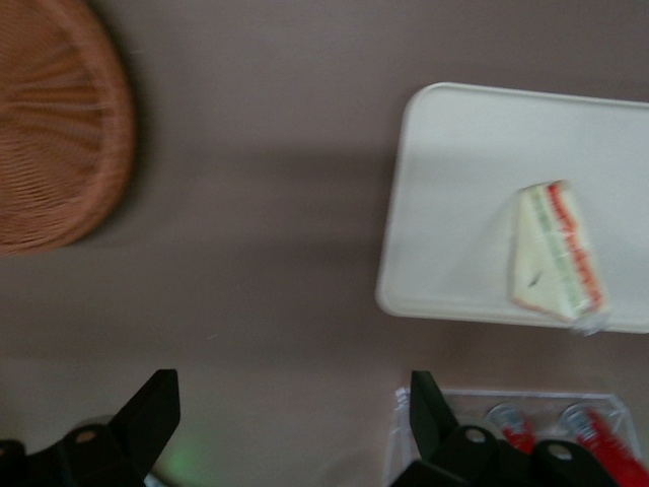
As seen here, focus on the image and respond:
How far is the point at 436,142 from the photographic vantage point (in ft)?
1.338

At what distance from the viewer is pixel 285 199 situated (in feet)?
1.427

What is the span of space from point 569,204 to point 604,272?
4.86 inches

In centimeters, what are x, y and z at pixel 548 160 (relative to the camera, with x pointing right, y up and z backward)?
(23.5, 9.3, -41.5)

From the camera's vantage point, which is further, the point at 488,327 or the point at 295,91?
the point at 488,327

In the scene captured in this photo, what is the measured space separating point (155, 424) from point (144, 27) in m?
0.374

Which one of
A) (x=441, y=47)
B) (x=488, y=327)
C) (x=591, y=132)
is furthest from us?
(x=488, y=327)

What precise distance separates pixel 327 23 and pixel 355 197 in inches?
6.74

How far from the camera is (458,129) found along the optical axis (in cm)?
40.2

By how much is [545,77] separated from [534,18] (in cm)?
5.4

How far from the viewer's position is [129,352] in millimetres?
520

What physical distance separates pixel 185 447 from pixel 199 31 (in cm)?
56.0

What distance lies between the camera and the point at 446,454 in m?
0.096

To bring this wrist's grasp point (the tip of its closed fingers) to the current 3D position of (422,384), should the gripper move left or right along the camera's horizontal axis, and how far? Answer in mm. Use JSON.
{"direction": "right", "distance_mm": 44}

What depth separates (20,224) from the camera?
16.37 inches

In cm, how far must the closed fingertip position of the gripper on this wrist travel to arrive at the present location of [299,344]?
35.9

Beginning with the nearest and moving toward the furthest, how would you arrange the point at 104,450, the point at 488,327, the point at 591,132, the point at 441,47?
1. the point at 104,450
2. the point at 441,47
3. the point at 591,132
4. the point at 488,327

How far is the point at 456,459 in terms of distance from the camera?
3.70 inches

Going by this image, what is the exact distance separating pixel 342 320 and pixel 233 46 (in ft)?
1.078

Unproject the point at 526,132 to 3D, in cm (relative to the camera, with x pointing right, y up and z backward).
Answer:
(20.6, 12.0, -40.4)

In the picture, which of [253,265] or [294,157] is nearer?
[294,157]

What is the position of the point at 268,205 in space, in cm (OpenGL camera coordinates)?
(-6.6, 4.8, -43.8)

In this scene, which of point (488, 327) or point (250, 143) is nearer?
point (250, 143)

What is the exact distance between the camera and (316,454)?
1.956ft

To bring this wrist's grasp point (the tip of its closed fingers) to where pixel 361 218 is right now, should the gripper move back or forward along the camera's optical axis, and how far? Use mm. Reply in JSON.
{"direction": "forward", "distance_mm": 281}

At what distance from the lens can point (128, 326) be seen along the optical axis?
503 mm

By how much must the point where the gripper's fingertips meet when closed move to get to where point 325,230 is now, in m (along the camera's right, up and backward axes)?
(0.010, 0.073, -0.287)
